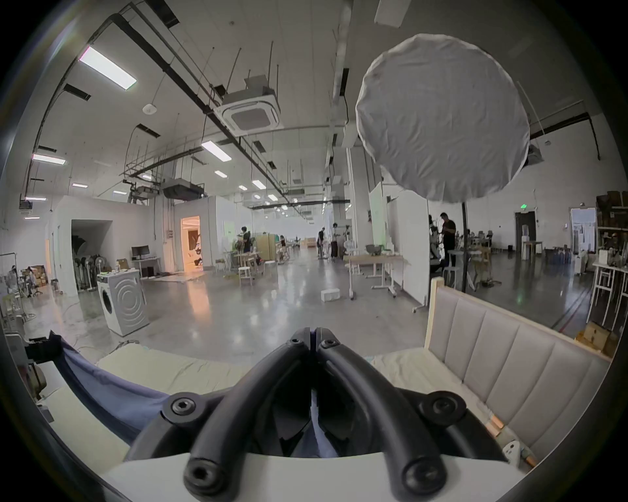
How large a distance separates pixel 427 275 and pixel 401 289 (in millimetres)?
1188

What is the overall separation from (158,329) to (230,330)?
117.4 centimetres

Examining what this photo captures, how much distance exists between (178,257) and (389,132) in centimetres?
824.5

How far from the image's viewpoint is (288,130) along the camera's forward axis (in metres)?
5.807

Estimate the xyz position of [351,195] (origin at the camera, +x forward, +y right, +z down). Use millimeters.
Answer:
(5848, 1232, -1836)

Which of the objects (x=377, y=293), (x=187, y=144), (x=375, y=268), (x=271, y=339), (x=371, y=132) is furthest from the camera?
(x=187, y=144)

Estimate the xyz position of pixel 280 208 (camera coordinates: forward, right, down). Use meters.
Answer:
(7.489, -1.387, -1.760)

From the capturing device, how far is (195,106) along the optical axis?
3.515 m

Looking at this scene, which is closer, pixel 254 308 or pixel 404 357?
pixel 404 357

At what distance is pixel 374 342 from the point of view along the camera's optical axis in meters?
1.680

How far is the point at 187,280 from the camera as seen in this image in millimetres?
5057

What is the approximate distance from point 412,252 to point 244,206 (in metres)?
6.831

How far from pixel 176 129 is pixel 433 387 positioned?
780.2 cm

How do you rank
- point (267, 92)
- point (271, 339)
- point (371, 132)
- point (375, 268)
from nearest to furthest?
point (371, 132) < point (271, 339) < point (267, 92) < point (375, 268)

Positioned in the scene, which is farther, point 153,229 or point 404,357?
point 153,229

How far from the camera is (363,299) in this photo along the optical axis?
3.044 meters

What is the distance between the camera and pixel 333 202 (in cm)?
730.3

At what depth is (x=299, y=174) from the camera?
7920 millimetres

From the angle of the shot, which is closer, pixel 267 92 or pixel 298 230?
pixel 267 92

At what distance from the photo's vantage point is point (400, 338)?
1.664m

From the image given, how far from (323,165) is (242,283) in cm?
612.1

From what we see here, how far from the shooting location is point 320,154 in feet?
23.917

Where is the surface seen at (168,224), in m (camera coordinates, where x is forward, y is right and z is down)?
(6.112, -6.037, -1.109)
